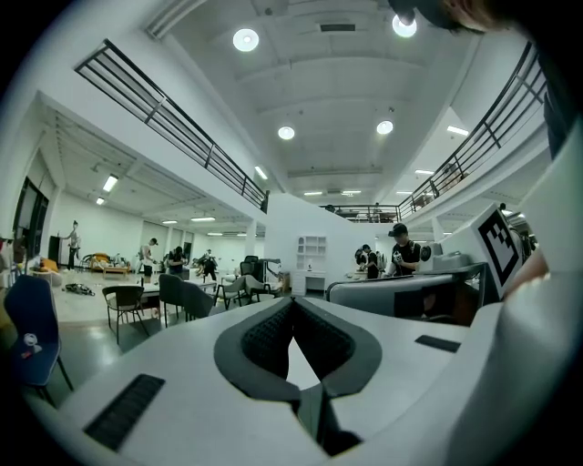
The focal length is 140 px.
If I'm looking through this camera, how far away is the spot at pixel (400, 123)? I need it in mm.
It's 3463 mm away.
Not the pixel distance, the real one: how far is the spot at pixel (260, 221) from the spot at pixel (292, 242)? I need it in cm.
Best guess: 144.6 cm.
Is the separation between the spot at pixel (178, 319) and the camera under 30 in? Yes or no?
no
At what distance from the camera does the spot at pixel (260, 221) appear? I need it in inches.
Depth: 199.3 in.
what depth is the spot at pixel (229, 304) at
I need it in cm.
The depth is 251.3 cm.
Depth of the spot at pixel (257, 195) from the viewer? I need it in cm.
Close to 535.8 cm.
